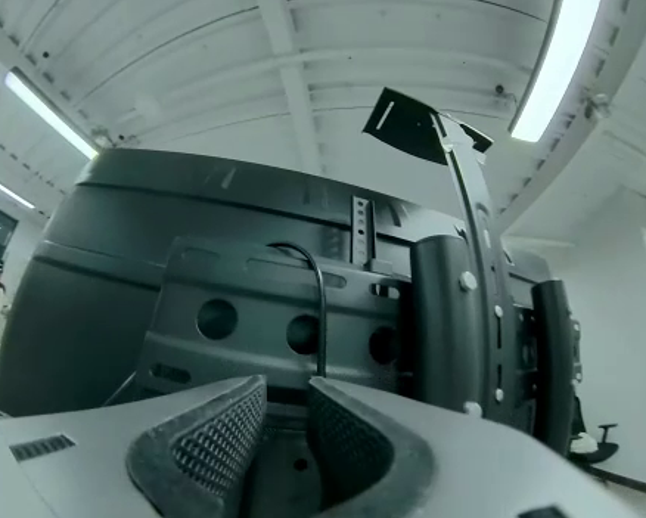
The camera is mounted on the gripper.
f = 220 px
Input: Estimate depth: the bracket located at (242, 310). Use millimeters.
Output: 144
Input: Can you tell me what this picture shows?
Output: A gripper's two textured fingers point up at the back of a large dark panel fitted with metal brackets and a black cable, under a white ceiling with bright strip lights.
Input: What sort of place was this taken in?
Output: Indoors, in a white-ceilinged room
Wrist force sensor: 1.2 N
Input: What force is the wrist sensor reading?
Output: 1.2 N
